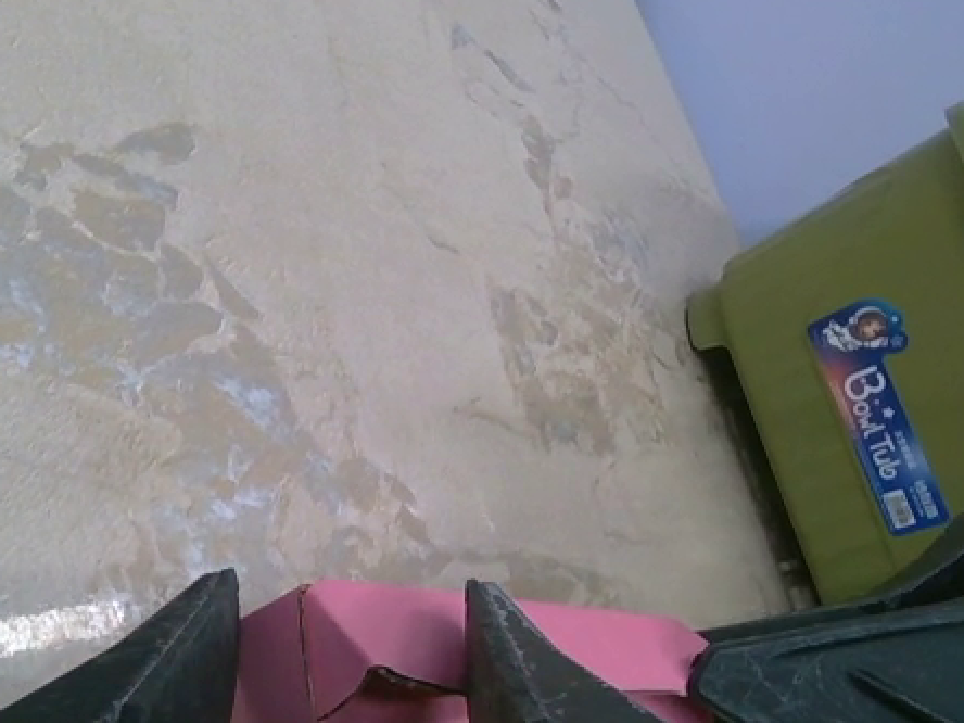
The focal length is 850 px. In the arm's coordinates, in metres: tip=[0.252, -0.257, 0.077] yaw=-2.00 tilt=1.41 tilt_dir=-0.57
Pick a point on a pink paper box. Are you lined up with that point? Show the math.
Pink paper box: pixel (348, 719)
Where the gripper would land, going straight down: (351, 604)
Error right in the picture ≈ -0.001 m
Error up in the picture ≈ -0.020 m
Picture right, in the arm's axes = (cos(yaw), sin(yaw)) = (cos(-2.00), sin(-2.00)) = (-0.416, -0.909)
Picture up, in the arm's axes = (-sin(yaw), cos(yaw)) = (0.909, -0.416)
Move = error right * picture right + error up * picture up = -0.001 * (-0.416, -0.909) + (-0.020) * (0.909, -0.416) = (-0.018, 0.009) m
Goal = tip + move = (0.252, -0.257) + (-0.018, 0.009) = (0.234, -0.248) m
Distance to move = sqrt((-0.018)^2 + 0.009^2) = 0.02012 m
Lined up (within 0.02 m)? 0.02012 >= 0.02, so no
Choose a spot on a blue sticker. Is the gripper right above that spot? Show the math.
Blue sticker: pixel (854, 339)
Where the gripper would land, going straight down: (351, 604)
Error right in the picture ≈ 0.325 m
Error up in the picture ≈ 0.220 m
Picture right, in the arm's axes = (cos(yaw), sin(yaw)) = (cos(-2.00), sin(-2.00)) = (-0.416, -0.909)
Picture up, in the arm's axes = (-sin(yaw), cos(yaw)) = (0.909, -0.416)
Move = error right * picture right + error up * picture up = 0.325 * (-0.416, -0.909) + 0.220 * (0.909, -0.416) = (0.065, -0.387) m
Goal = tip + move = (0.252, -0.257) + (0.065, -0.387) = (0.317, -0.644) m
Distance to move = sqrt(0.065^2 + (-0.387)^2) = 0.392 m
Lined up (within 0.02 m)? 0.392 >= 0.02, so no
